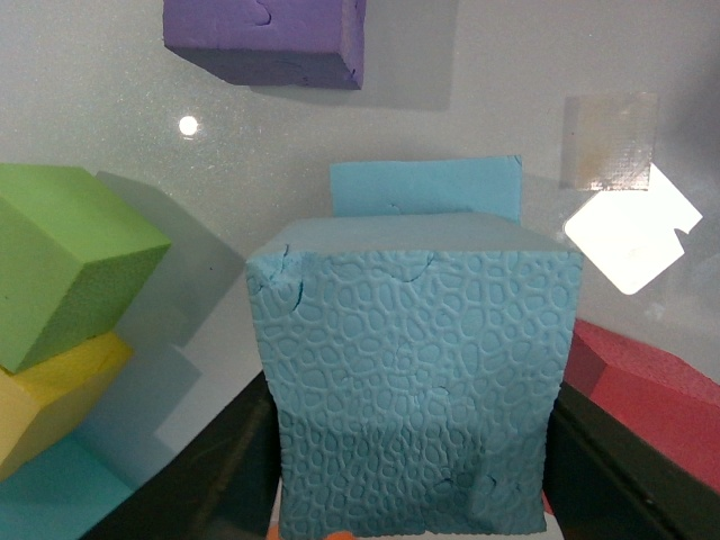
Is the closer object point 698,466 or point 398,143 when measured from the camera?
point 698,466

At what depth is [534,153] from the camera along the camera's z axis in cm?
19.4

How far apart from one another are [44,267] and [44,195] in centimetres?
3.4

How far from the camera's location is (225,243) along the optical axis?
0.22m

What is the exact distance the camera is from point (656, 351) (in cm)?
19.5

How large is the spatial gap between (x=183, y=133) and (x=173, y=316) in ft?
0.29

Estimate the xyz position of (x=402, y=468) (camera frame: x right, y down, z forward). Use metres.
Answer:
(0.008, 0.035, 0.083)

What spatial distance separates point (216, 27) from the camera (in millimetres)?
137

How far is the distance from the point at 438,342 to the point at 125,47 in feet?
0.69

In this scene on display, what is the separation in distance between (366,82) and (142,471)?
23.0cm

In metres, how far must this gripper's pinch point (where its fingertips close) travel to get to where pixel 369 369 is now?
0.02

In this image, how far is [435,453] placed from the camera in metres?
0.08

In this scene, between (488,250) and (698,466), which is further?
(698,466)

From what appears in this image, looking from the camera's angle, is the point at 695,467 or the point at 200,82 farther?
the point at 200,82

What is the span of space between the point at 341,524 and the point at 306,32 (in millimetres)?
133

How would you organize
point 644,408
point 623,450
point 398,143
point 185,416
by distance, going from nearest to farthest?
1. point 623,450
2. point 644,408
3. point 398,143
4. point 185,416

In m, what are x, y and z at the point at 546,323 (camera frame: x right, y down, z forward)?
(0.032, 0.008, 0.077)

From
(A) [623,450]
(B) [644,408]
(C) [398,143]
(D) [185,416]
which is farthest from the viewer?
(D) [185,416]

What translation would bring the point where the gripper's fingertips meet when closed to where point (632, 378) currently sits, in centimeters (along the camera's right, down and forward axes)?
(8.1, 1.2, 4.5)

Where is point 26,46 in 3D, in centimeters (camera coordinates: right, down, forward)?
(-15.5, -10.7, 20.7)

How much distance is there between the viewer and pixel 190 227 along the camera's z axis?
216mm

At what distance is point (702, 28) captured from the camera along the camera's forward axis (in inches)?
7.06

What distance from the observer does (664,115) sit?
7.33 inches

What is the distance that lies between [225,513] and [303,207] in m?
0.16

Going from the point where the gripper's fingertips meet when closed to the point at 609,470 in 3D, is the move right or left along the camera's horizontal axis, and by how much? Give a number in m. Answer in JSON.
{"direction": "right", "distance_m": 0.029}

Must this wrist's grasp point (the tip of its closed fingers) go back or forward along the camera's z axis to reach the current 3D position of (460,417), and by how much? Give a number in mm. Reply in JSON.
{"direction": "back", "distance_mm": 21}

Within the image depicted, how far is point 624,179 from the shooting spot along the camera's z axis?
0.19 meters
